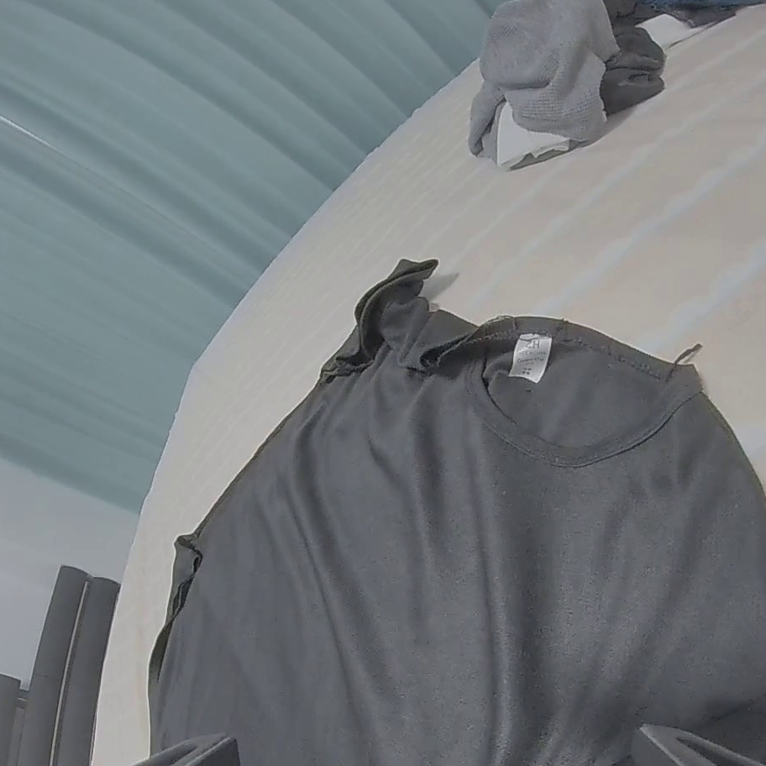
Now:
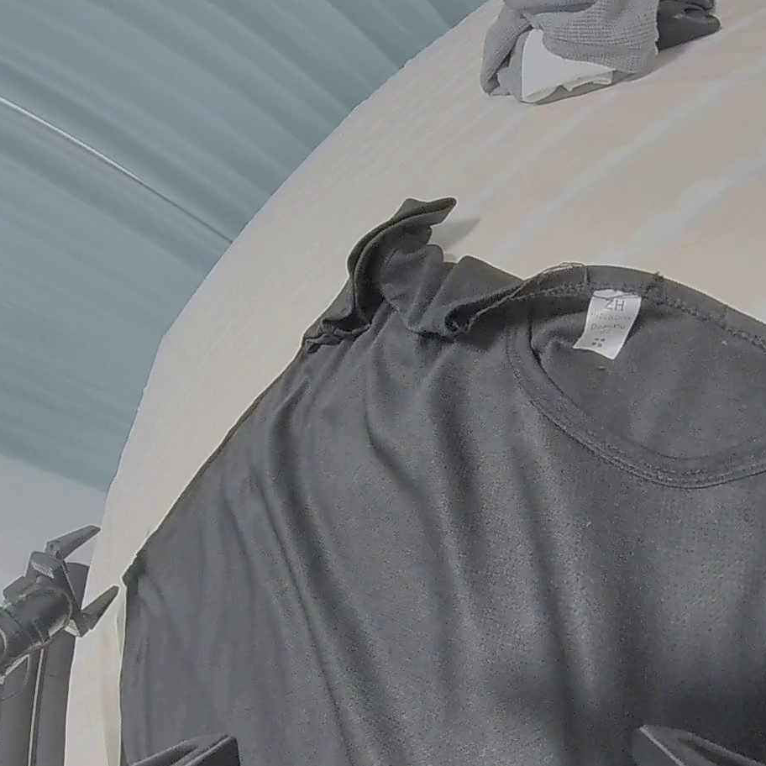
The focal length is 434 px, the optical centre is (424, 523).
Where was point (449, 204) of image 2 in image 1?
[433, 264]
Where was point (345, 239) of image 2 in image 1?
[355, 287]
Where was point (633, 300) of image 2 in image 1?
[546, 340]
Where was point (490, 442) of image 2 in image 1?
[451, 446]
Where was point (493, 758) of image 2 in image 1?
[442, 662]
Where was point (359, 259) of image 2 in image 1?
[365, 309]
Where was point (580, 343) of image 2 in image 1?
[513, 372]
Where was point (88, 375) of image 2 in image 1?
[120, 398]
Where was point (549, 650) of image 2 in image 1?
[481, 584]
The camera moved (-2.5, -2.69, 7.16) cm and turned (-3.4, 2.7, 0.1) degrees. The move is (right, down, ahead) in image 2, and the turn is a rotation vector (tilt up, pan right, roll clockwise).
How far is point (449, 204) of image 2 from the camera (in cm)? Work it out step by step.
Same point in image 1: (433, 264)
Lens distortion: too large to triangulate
Depth ≈ 25.3 cm
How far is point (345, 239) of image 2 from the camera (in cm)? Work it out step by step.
Same point in image 1: (355, 287)
Lens distortion: too large to triangulate
Depth ≈ 41.3 cm
